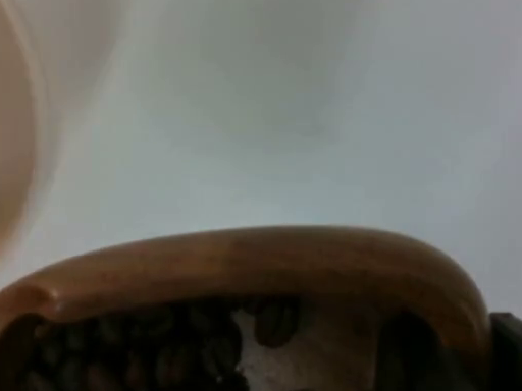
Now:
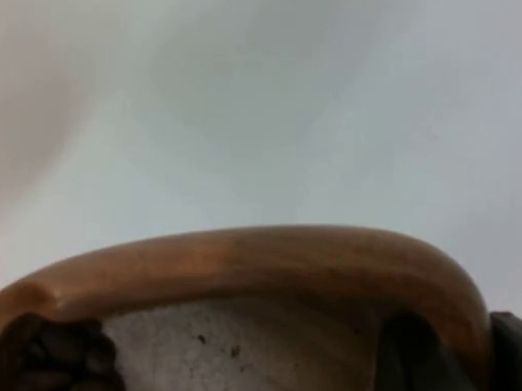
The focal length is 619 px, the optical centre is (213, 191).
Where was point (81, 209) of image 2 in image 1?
[138, 101]
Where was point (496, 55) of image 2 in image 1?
out of view
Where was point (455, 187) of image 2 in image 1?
[497, 22]
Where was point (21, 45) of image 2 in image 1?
out of view
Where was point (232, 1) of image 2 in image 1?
out of view
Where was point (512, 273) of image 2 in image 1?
out of view
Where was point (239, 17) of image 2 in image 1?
out of view
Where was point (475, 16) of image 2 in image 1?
out of view
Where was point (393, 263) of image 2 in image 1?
on the gripper
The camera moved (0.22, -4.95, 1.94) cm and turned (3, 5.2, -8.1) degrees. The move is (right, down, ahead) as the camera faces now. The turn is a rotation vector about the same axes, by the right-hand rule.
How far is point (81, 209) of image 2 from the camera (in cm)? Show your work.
In image 1: (138, 101)
Lens distortion: small
Without the rotation = (138, 101) rotated by (-3, -5.2, 8.1) degrees = (92, 119)
Shift in y = 119 − 209 = -90 px
Pixels from centre = 119 − 191 = -72 px
Depth = (focal length × move down − pixels from centre × move ahead) / shift = (619 × (-4.95) − (-72) × 1.94) / (-90) = (-3064.05 − (-139.68)) / (-90) = -2924.37 / (-90) = 32.5 cm
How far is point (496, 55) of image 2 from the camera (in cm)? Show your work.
In image 1: out of view, so can't triangulate
Estimated depth ≈ 32.3 cm
